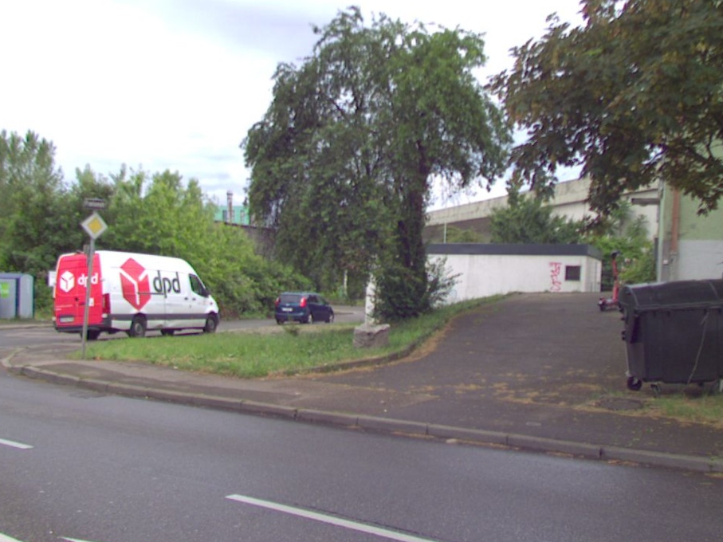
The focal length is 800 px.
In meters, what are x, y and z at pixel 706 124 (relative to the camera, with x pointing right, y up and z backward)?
(4.36, 1.80, -10.26)

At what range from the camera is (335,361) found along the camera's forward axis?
1354 centimetres

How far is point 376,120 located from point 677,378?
9326 millimetres

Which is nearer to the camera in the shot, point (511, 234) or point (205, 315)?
point (205, 315)

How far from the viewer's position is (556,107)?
27.3 ft

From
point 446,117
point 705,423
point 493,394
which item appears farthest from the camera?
point 446,117

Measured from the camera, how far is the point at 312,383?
1204 cm

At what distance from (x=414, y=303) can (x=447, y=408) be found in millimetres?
8498

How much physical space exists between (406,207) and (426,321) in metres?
4.08

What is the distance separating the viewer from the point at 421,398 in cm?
1071

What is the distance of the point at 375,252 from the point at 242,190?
3.65m

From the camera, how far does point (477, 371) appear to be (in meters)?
12.6

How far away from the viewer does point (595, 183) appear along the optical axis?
1003 cm

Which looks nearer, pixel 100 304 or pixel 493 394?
pixel 493 394

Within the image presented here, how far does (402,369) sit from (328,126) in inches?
249

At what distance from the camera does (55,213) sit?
36.6m

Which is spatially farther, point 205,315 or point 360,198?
point 205,315

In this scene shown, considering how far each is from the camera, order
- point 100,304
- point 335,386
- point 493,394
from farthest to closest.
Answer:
point 100,304, point 335,386, point 493,394

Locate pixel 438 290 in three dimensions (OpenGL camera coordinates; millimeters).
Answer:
(1819, -460, -18850)

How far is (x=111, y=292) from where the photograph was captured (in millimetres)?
22522

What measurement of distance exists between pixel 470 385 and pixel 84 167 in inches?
1548

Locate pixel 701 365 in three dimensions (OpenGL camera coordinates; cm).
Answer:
(421, -114, -1001)

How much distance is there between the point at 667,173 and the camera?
11.9m
